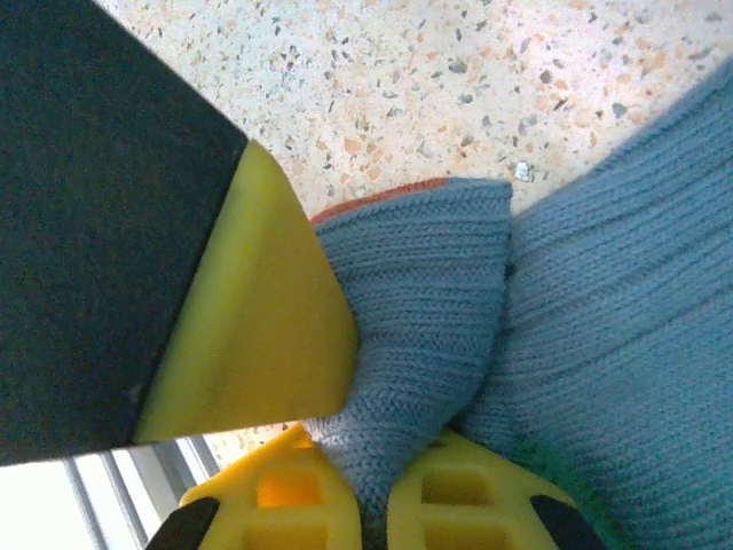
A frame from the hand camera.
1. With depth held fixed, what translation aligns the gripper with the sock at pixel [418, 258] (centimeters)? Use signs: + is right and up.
(1, 4)
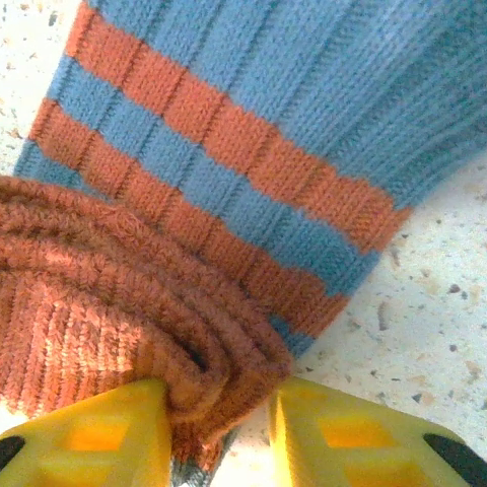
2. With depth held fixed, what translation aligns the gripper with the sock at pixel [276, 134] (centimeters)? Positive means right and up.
(1, 6)
